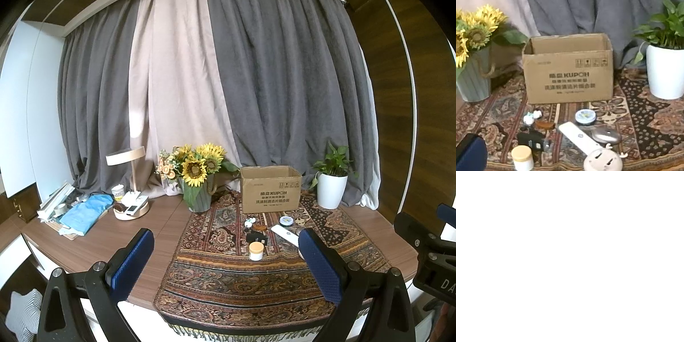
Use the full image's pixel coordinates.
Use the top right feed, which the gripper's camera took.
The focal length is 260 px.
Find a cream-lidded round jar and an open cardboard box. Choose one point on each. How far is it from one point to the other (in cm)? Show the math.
Cream-lidded round jar: pixel (522, 158), depth ≈ 44.3 cm
Open cardboard box: pixel (568, 67), depth ≈ 64.2 cm
Offset in the image plane ≈ 17.9 cm
Depth offset = 64.2 - 44.3 = 19.9 cm
Straight-line distance = √(offset in the image plane² + depth offset²) = √(17.9² + 19.9²) = 26.8 cm
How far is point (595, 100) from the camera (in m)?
0.69
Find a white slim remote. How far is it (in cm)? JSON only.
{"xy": [577, 136], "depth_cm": 54.2}
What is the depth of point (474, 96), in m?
0.69
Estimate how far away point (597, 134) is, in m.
0.53
